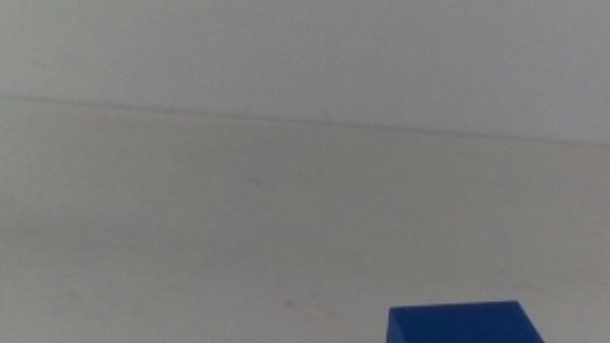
Measure how far pixel x=226, y=268 and pixel x=278, y=142 are from each other. No need to be exact. Answer in a sentence. The 3D distance between pixel x=226, y=268 and pixel x=278, y=142 comes to 16 centimeters.
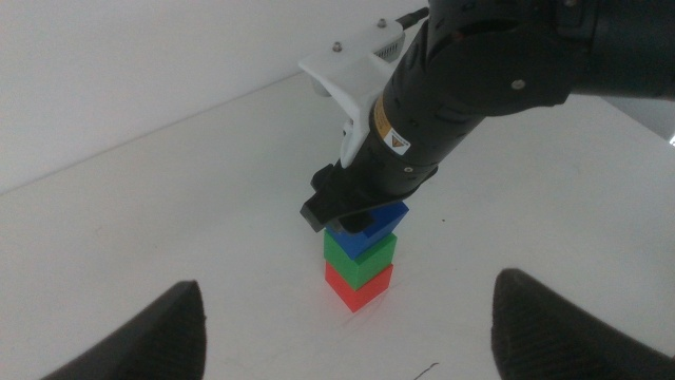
Measure how far pixel x=406, y=291 and pixel x=486, y=169 are from each other. No need to be exact. Answer in a sentence. The 3D distance between pixel x=406, y=291 and pixel x=486, y=169 comes to 23 centimeters.
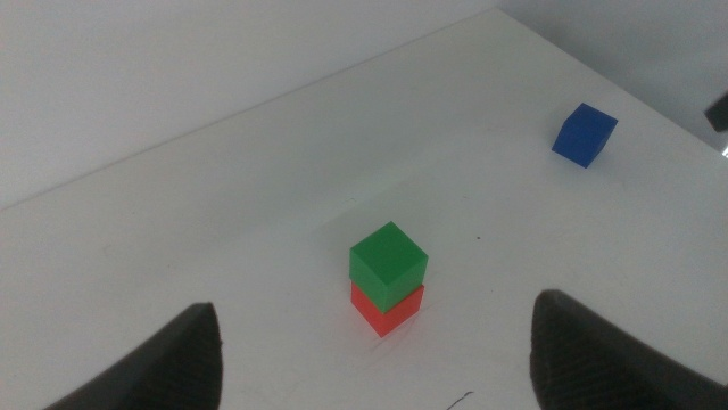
Measure how far pixel x=19, y=121 and pixel x=643, y=224 are from each other. No need to be exact. Answer in a sentence. The 3D distance between pixel x=19, y=121 and pixel x=643, y=224 comes to 70 centimeters.
